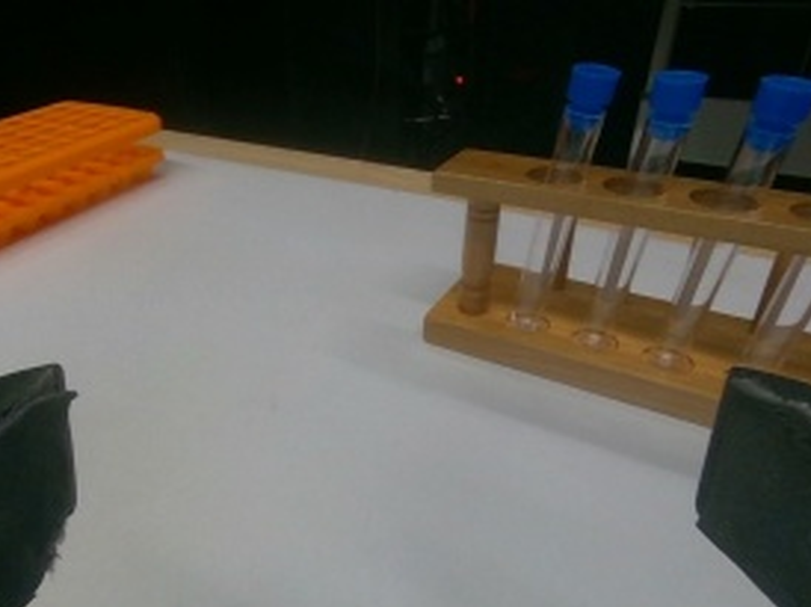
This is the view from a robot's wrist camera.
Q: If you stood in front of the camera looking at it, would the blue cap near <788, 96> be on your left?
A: yes
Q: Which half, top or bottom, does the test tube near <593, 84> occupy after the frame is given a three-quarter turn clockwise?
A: top
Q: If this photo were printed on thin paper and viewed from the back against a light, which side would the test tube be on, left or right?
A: left
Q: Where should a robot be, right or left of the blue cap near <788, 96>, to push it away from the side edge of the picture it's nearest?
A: right
